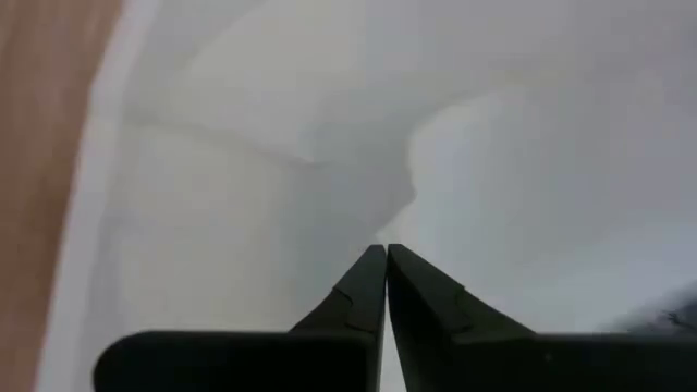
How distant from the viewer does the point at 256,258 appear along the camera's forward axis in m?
0.195

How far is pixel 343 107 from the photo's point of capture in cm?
22.8

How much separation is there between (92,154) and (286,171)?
93mm

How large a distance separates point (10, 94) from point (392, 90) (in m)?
0.196

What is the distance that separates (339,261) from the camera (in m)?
0.221

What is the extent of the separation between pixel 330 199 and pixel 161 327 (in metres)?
0.111

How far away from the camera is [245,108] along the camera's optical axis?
0.197 m

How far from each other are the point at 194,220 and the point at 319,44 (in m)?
0.134

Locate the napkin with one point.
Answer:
[381, 235]

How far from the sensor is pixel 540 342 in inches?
1.36

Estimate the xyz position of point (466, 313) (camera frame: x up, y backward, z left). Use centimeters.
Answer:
(-2.1, -6.3, -2.1)

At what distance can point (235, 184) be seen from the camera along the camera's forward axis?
191mm

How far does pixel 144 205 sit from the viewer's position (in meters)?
0.165

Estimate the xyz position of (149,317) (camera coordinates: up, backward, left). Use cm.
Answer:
(-5.6, -16.4, 9.5)

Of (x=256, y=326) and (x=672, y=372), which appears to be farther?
(x=256, y=326)

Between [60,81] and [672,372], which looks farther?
[60,81]

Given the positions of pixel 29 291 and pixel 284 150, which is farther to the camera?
pixel 284 150

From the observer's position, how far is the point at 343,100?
228 mm
